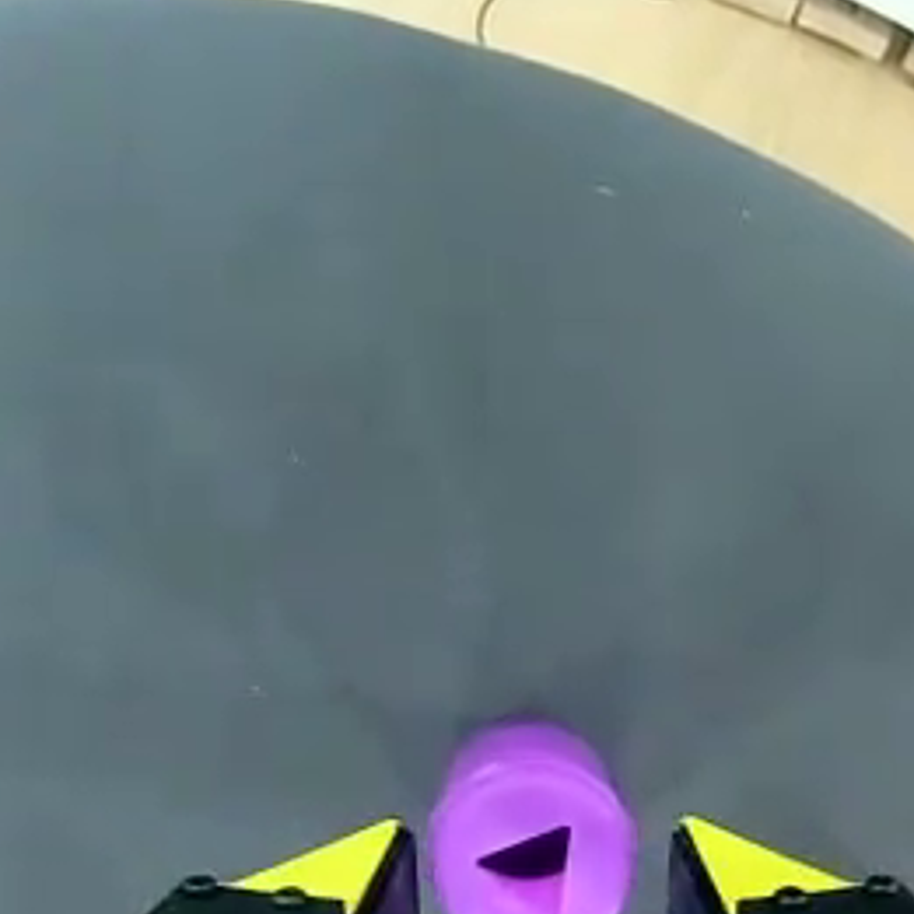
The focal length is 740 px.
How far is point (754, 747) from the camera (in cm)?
15.5
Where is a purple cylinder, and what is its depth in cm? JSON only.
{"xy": [534, 831], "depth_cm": 10.1}
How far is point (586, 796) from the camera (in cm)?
10.3
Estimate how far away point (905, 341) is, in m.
0.171
